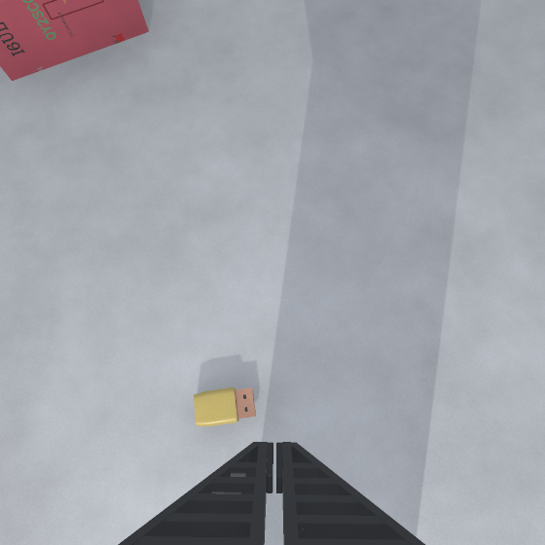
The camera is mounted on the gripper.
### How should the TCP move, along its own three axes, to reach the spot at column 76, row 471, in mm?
left 100 mm, down 54 mm and forward 79 mm

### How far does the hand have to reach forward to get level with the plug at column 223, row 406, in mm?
approximately 82 mm

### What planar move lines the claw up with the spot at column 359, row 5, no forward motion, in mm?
right 60 mm and up 229 mm

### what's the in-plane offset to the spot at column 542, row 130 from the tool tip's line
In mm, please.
right 169 mm and up 130 mm

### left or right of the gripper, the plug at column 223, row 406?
left

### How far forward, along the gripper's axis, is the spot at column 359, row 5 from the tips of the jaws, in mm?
approximately 198 mm

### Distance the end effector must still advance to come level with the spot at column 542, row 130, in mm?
approximately 156 mm

